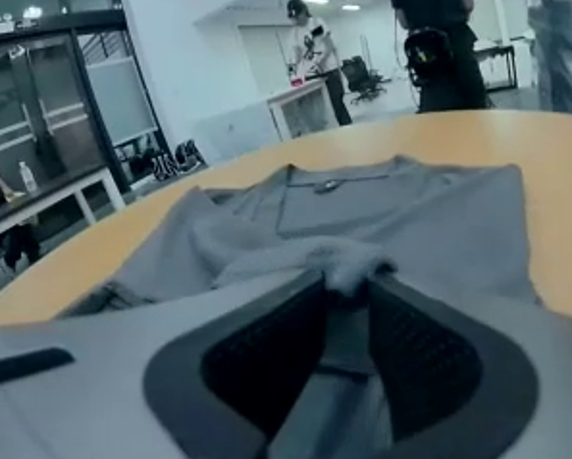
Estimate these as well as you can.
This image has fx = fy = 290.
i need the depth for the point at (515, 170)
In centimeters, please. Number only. 22.2
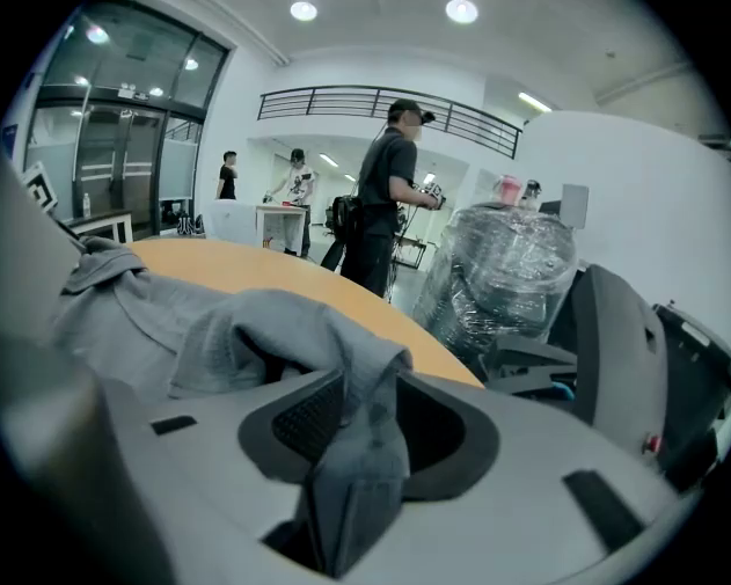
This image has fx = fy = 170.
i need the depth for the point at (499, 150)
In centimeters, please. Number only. 238.2
